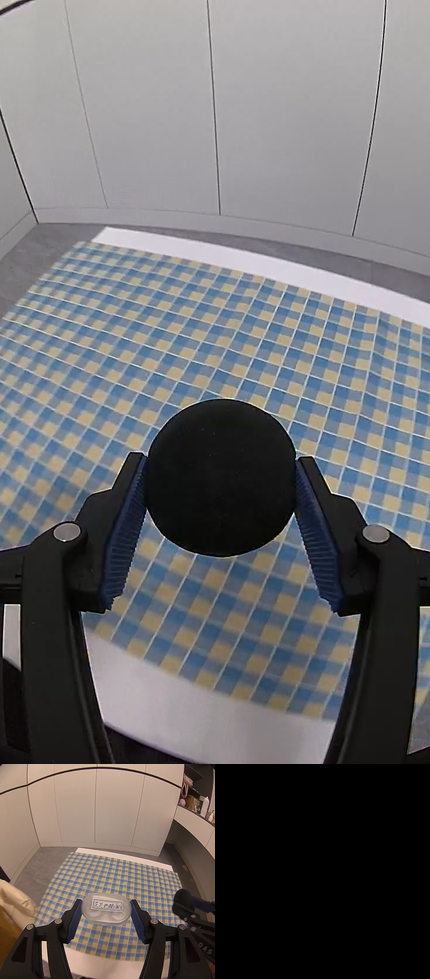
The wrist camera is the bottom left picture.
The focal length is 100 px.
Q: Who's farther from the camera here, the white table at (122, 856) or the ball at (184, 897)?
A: The white table
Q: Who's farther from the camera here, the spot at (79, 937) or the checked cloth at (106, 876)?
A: The checked cloth at (106, 876)
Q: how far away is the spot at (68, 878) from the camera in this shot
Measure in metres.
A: Around 0.397 m
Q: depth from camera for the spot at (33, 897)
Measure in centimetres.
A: Around 78.5 cm
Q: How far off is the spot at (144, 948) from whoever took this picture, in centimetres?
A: Around 23.0 cm
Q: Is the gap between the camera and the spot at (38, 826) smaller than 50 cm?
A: Nope
